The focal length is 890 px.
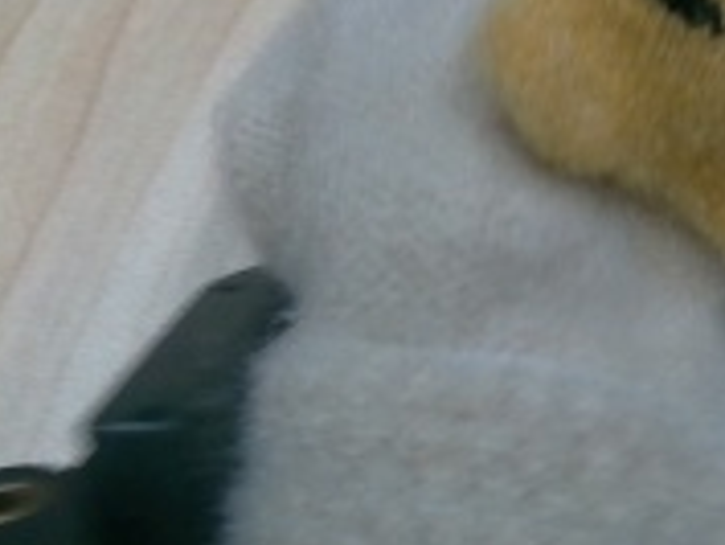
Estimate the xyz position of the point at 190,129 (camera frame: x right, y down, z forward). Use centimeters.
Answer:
(-2.3, -1.9, 13.0)

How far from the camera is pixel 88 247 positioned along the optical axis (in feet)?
0.40

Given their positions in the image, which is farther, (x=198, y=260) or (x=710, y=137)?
(x=198, y=260)

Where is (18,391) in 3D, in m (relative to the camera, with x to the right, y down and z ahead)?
(-0.040, 0.014, 0.112)

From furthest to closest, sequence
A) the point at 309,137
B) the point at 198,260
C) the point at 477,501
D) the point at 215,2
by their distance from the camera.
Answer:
1. the point at 215,2
2. the point at 198,260
3. the point at 309,137
4. the point at 477,501

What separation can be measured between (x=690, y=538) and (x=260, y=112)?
81mm

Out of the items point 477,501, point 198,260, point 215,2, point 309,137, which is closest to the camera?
point 477,501

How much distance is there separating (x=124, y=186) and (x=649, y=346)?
7.8cm

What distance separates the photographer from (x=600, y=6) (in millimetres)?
74

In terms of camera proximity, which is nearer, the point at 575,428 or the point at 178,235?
the point at 575,428

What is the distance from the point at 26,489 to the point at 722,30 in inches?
2.60

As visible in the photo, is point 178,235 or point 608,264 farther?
point 178,235

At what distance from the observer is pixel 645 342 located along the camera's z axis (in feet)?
0.24

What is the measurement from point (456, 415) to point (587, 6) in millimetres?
36

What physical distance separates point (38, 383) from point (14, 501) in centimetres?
4.2

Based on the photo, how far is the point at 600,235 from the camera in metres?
0.08

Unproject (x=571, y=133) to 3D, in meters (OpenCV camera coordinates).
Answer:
(0.018, -0.012, 0.077)

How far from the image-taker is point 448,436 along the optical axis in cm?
7.1

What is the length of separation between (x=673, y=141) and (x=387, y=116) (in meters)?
0.03

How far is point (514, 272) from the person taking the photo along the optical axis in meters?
0.08

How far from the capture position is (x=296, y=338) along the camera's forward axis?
8.3 centimetres

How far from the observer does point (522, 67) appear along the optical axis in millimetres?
78

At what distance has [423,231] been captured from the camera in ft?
0.27
